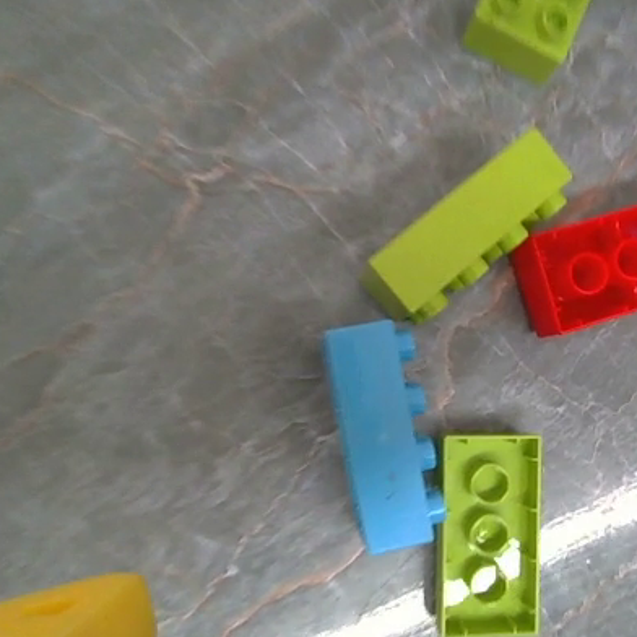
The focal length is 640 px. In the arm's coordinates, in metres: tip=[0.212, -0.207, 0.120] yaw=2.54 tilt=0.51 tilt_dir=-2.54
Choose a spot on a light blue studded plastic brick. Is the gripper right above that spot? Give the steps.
Light blue studded plastic brick: pixel (376, 441)
Where the gripper would land: (354, 503)
Error right in the image ≈ 0.006 m
Error up in the image ≈ 0.016 m
Image right, in the arm's axes = (cos(yaw), sin(yaw)) = (cos(2.54), sin(2.54)) = (-0.824, 0.566)
Image up, in the arm's axes = (-sin(yaw), cos(yaw)) = (-0.566, -0.824)
Move = error right * image right + error up * image up = 0.006 * (-0.824, 0.566) + 0.016 * (-0.566, -0.824) = (-0.014, -0.010) m
Target = tip + move = (0.212, -0.207) + (-0.014, -0.010) = (0.198, -0.217) m
Distance to move = sqrt((-0.014)^2 + (-0.010)^2) = 0.017 m
Lined up (within 0.02 m)? 0.017 < 0.02, so yes
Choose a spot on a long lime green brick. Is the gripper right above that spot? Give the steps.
Long lime green brick: pixel (472, 225)
Where the gripper would land: (354, 503)
Error right in the image ≈ 0.034 m
Error up in the image ≈ 0.077 m
Image right, in the arm's axes = (cos(yaw), sin(yaw)) = (cos(2.54), sin(2.54)) = (-0.824, 0.566)
Image up, in the arm's axes = (-sin(yaw), cos(yaw)) = (-0.566, -0.824)
Move = error right * image right + error up * image up = 0.034 * (-0.824, 0.566) + 0.077 * (-0.566, -0.824) = (-0.072, -0.044) m
Target = tip + move = (0.212, -0.207) + (-0.072, -0.044) = (0.140, -0.251) m
Distance to move = sqrt((-0.072)^2 + (-0.044)^2) = 0.084 m
Lined up (within 0.02 m)? 0.084 >= 0.02, so no
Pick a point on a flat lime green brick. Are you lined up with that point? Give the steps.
Flat lime green brick: pixel (489, 535)
Where the gripper would land: (354, 503)
Error right in the image ≈ 0.046 m
Error up in the image ≈ -0.017 m
Image right, in the arm's axes = (cos(yaw), sin(yaw)) = (cos(2.54), sin(2.54)) = (-0.824, 0.566)
Image up, in the arm's axes = (-sin(yaw), cos(yaw)) = (-0.566, -0.824)
Move = error right * image right + error up * image up = 0.046 * (-0.824, 0.566) + (-0.017) * (-0.566, -0.824) = (-0.028, 0.040) m
Target = tip + move = (0.212, -0.207) + (-0.028, 0.040) = (0.184, -0.167) m
Distance to move = sqrt((-0.028)^2 + 0.040^2) = 0.049 m
Lined up (within 0.02 m)? 0.049 >= 0.02, so no
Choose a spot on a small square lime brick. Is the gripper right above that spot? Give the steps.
Small square lime brick: pixel (532, 13)
Where the gripper would land: (354, 503)
Error right in the image ≈ 0.059 m
Error up in the image ≈ 0.147 m
Image right, in the arm's axes = (cos(yaw), sin(yaw)) = (cos(2.54), sin(2.54)) = (-0.824, 0.566)
Image up, in the arm's axes = (-sin(yaw), cos(yaw)) = (-0.566, -0.824)
Move = error right * image right + error up * image up = 0.059 * (-0.824, 0.566) + 0.147 * (-0.566, -0.824) = (-0.132, -0.088) m
Target = tip + move = (0.212, -0.207) + (-0.132, -0.088) = (0.080, -0.295) m
Distance to move = sqrt((-0.132)^2 + (-0.088)^2) = 0.159 m
Lined up (within 0.02 m)? 0.159 >= 0.02, so no
